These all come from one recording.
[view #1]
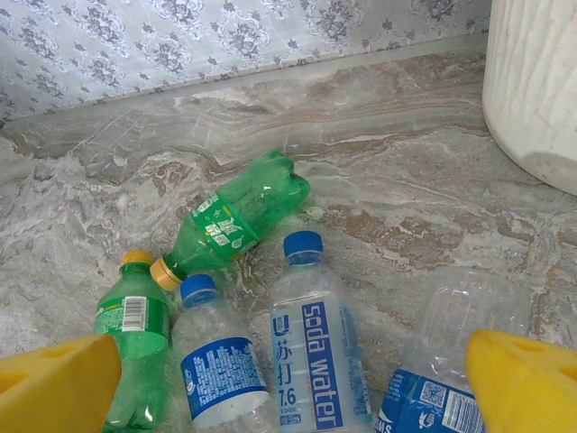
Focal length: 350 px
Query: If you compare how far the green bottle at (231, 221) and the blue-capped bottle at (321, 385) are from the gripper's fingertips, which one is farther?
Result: green bottle
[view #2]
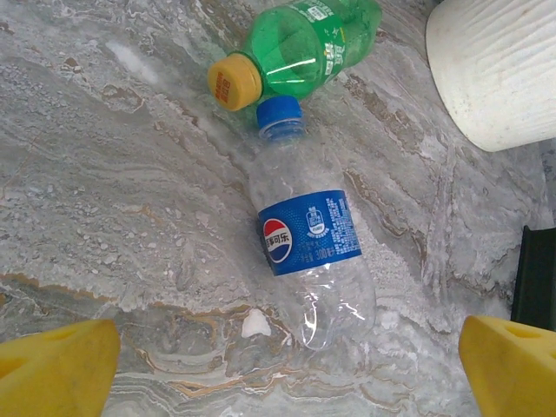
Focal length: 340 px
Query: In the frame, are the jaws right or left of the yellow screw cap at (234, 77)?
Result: right
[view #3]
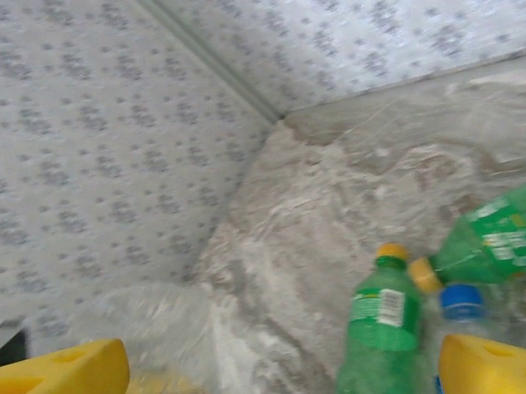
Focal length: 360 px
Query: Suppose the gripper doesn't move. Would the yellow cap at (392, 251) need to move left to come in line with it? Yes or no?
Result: yes
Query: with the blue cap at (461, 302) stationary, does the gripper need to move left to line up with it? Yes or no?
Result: no
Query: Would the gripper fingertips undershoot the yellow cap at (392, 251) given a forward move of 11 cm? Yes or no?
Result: yes
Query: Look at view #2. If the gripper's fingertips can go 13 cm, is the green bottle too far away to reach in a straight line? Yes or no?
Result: yes
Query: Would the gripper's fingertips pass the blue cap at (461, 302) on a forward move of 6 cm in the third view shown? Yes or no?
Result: no
